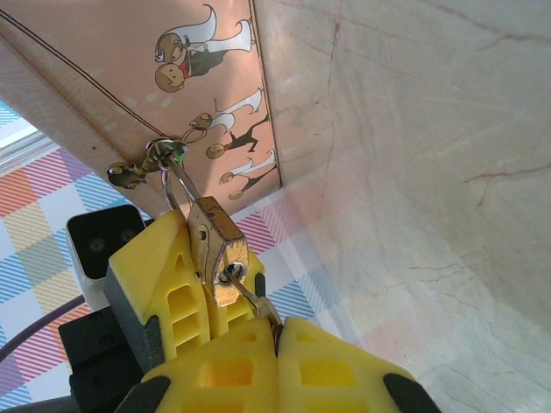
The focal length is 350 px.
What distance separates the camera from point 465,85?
0.054 m

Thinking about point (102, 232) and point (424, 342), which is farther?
point (102, 232)

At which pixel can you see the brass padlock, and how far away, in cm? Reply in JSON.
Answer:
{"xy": [217, 246], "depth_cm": 11.3}

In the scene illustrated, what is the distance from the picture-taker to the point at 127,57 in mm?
113

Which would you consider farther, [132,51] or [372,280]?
[372,280]

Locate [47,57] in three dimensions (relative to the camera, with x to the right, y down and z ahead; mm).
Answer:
(-68, -44, 100)

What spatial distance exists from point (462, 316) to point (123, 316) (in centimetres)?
11.9

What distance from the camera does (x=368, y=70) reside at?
7.6cm

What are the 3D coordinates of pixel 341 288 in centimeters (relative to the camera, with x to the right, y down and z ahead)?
(4.8, 6.0, 25.0)

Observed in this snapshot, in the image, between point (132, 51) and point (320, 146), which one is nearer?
point (132, 51)

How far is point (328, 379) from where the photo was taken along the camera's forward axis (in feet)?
0.241

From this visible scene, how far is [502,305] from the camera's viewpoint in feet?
0.243

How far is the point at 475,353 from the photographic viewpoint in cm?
9.8

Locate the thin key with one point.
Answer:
(253, 298)

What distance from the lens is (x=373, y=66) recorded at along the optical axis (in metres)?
0.074

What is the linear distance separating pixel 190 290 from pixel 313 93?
8.4cm

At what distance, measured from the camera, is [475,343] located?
95mm

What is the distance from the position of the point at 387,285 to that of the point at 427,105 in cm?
9.6

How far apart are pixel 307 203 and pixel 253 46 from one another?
0.102 metres
